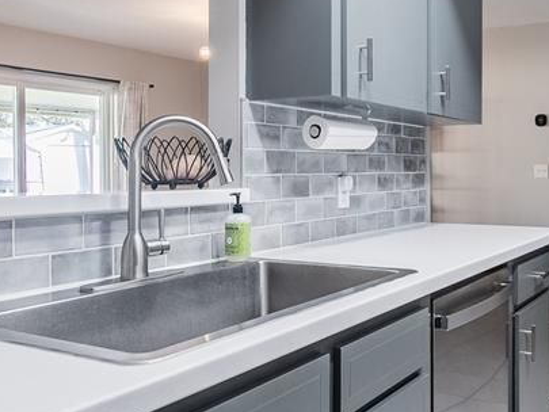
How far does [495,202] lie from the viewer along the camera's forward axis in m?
5.53

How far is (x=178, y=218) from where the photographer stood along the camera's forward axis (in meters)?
1.84

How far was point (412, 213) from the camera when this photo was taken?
2994 millimetres

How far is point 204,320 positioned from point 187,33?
524 cm

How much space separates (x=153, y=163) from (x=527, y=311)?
1.59 m

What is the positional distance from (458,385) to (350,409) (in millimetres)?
583

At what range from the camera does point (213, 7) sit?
214cm

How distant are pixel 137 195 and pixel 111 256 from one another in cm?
18

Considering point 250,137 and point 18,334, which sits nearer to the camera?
point 18,334

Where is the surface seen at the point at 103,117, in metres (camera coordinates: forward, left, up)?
(7.38, 1.81, 0.98)

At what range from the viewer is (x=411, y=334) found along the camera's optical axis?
1435mm

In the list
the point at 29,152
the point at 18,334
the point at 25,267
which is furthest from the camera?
the point at 29,152

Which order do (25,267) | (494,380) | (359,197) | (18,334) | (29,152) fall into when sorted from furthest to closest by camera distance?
(29,152)
(359,197)
(494,380)
(25,267)
(18,334)

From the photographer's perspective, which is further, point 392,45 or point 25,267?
point 392,45

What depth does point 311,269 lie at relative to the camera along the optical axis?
177 centimetres

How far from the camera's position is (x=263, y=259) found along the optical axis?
1.92 m

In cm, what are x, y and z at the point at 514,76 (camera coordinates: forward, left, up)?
(538, -214, 116)

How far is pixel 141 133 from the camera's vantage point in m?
1.56

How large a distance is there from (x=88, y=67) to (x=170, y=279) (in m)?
5.94

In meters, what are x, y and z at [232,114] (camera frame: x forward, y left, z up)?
(2.09, 0.12, 0.30)

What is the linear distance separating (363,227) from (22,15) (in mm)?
4571

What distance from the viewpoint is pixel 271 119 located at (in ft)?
7.13

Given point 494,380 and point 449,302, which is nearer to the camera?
point 449,302
